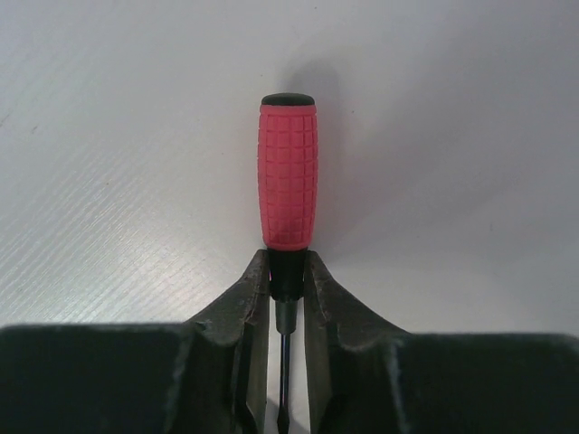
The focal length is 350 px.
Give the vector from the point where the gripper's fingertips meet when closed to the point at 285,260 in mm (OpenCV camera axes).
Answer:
(-1, -1, -18)

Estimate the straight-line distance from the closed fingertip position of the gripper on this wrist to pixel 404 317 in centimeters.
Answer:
5.9

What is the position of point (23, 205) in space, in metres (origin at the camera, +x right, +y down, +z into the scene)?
(-0.116, -0.005, 0.150)

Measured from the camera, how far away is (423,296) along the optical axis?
0.498 ft

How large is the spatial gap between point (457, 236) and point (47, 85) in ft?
0.57

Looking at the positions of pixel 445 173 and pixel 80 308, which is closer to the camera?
pixel 445 173

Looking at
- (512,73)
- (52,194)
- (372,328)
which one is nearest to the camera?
(372,328)

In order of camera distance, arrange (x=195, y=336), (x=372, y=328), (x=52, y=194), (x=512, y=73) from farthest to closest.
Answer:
(x=52, y=194), (x=512, y=73), (x=372, y=328), (x=195, y=336)

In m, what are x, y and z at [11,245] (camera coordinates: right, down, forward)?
(-0.126, 0.013, 0.156)

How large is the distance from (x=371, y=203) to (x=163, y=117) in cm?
8.8

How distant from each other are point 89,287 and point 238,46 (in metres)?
0.12

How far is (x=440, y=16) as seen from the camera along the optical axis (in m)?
0.12

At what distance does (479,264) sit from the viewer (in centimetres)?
14.6

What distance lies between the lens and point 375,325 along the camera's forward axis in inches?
2.97

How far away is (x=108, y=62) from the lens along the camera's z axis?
13.2cm

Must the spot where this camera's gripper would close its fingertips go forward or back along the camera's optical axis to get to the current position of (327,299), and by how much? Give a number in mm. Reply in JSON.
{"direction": "back", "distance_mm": 57}

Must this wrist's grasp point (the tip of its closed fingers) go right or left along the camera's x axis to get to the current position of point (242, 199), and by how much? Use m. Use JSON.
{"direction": "left", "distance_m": 0.019}

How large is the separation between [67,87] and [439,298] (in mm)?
174

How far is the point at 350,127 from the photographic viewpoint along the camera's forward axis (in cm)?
13.3

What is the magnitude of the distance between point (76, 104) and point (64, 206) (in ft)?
0.14

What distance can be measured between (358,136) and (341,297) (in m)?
0.07

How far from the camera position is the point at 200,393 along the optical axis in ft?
0.12

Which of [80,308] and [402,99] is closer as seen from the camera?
[402,99]

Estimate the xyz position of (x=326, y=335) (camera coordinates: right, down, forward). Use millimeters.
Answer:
(6, 22, 66)

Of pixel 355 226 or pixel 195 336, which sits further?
pixel 355 226

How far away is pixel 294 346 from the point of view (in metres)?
0.16

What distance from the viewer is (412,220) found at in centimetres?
14.2
